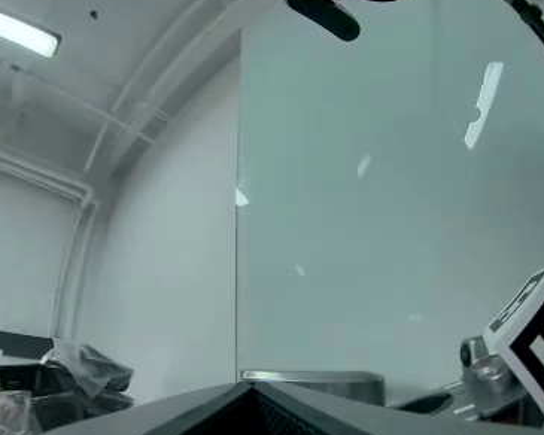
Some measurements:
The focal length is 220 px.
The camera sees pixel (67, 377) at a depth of 61.6 centimeters.
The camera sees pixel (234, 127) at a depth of 140.7 centimeters.
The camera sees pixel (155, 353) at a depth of 101.3 centimeters.
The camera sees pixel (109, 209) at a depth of 286.0 centimeters.
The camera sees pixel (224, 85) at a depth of 185.8 centimeters.
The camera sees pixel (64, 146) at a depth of 241.4 centimeters.
